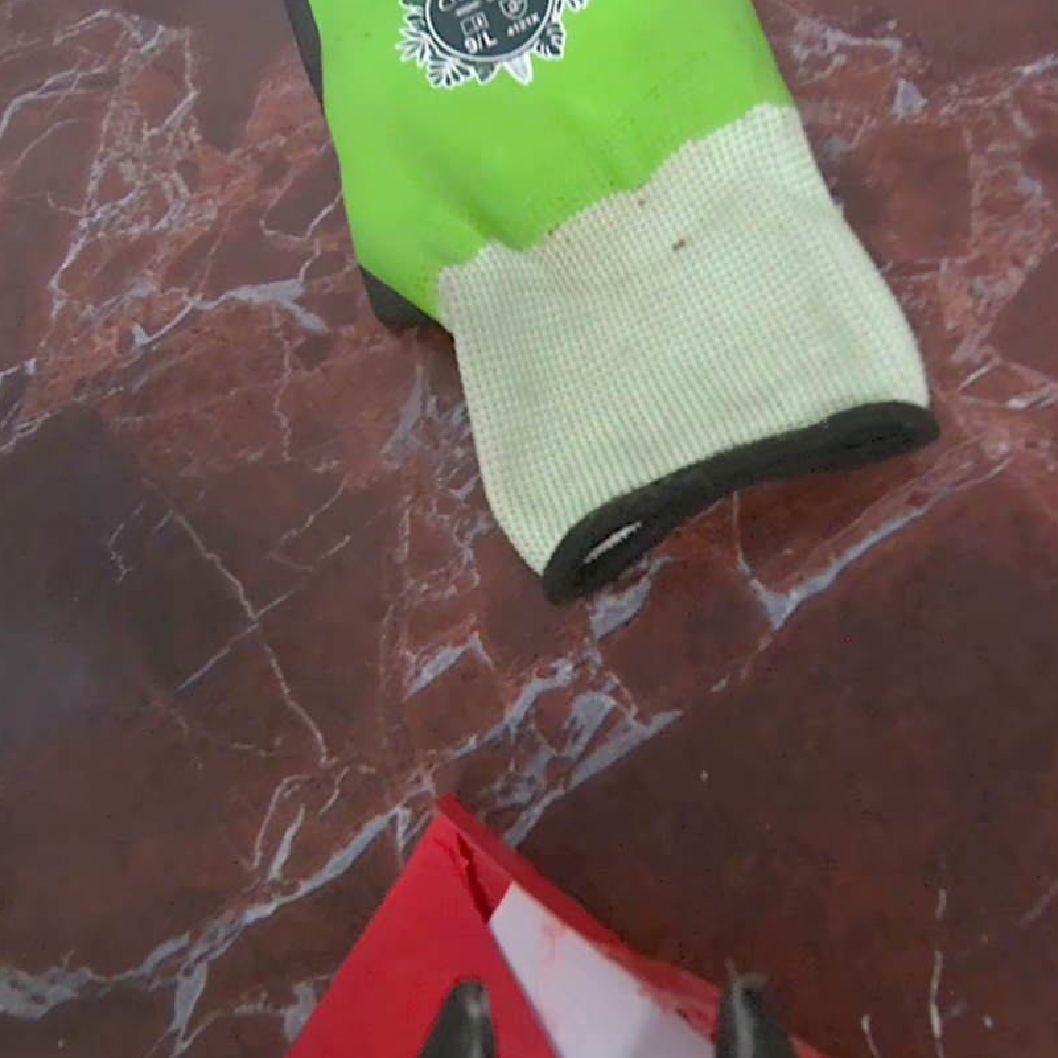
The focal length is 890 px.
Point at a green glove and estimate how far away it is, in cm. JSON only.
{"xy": [589, 200], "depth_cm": 18.1}
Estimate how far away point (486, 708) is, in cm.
16.2
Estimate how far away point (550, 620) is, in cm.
16.5
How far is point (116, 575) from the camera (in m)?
0.191
